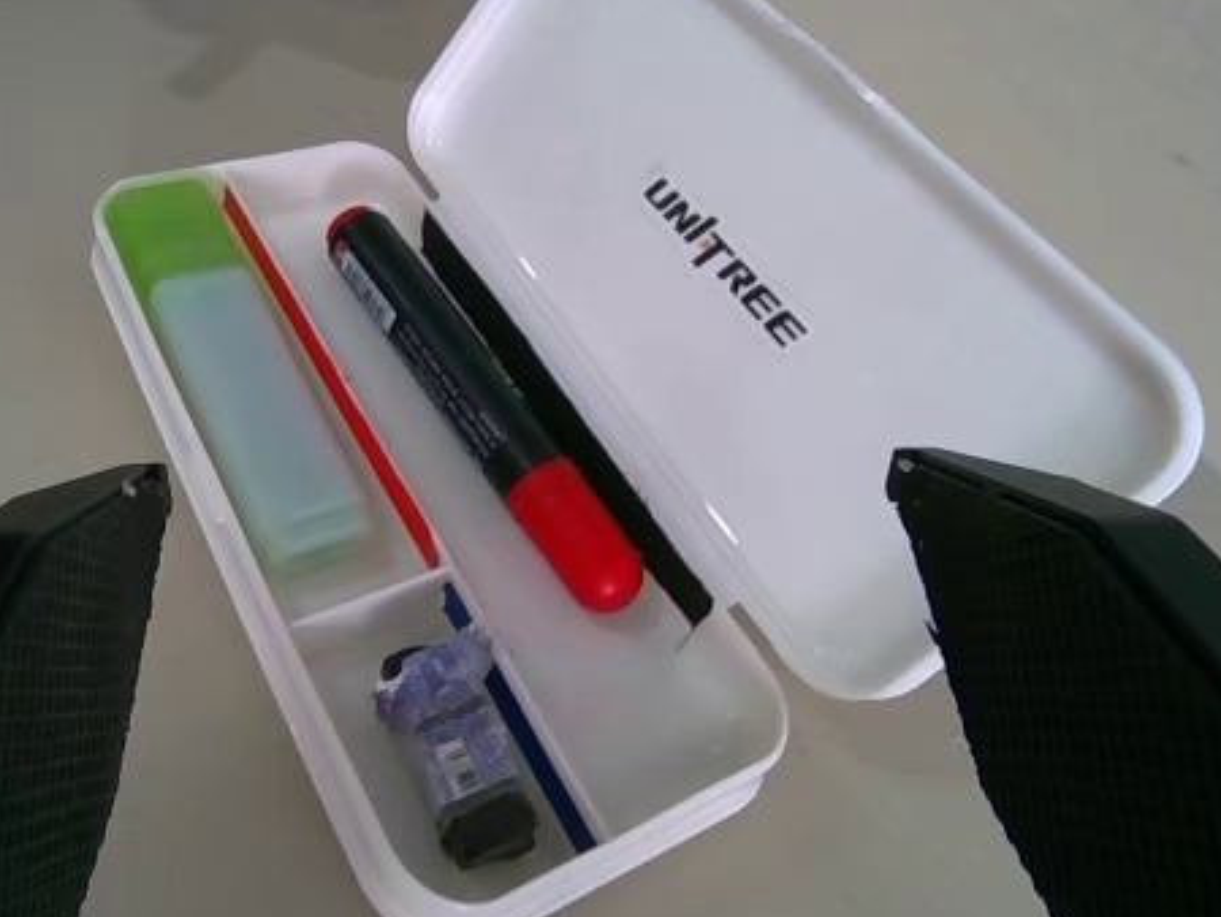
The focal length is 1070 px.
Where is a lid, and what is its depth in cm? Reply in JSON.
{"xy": [766, 286], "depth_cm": 21.8}
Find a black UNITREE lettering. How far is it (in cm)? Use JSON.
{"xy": [693, 226], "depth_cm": 23.1}
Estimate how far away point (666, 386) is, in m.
0.237
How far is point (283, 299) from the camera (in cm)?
25.6
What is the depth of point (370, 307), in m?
0.270
